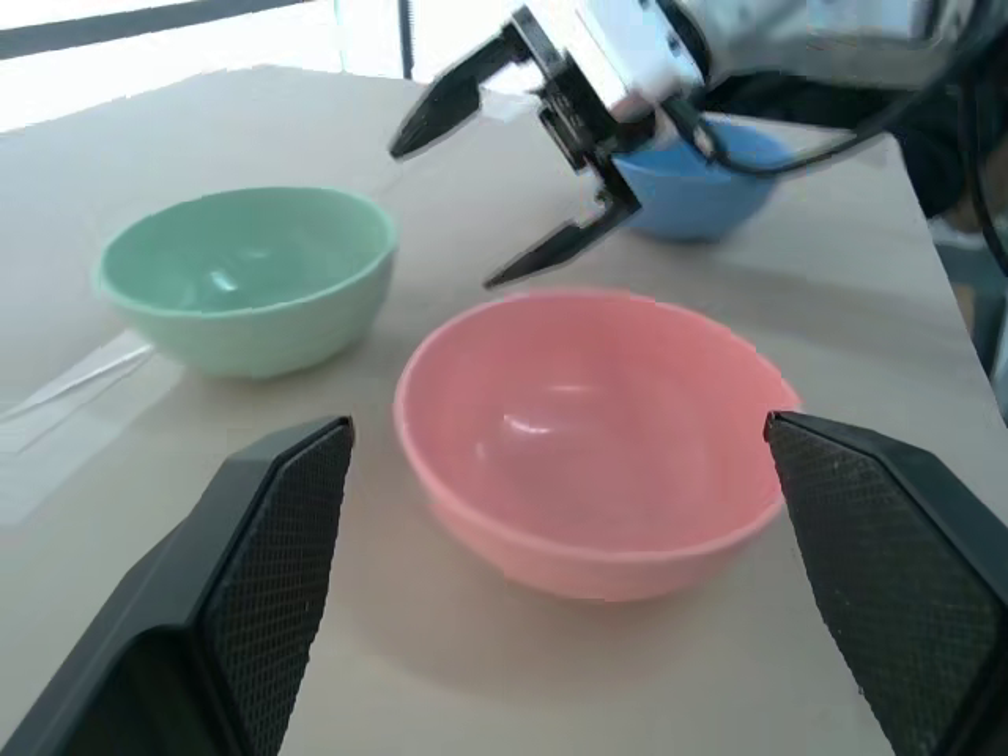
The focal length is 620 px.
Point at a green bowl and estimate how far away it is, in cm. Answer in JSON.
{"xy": [244, 276], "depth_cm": 34.8}
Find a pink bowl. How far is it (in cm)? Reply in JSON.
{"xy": [592, 457], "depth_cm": 26.7}
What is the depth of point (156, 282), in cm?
30.9
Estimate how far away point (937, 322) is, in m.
0.360
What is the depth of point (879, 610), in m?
0.073
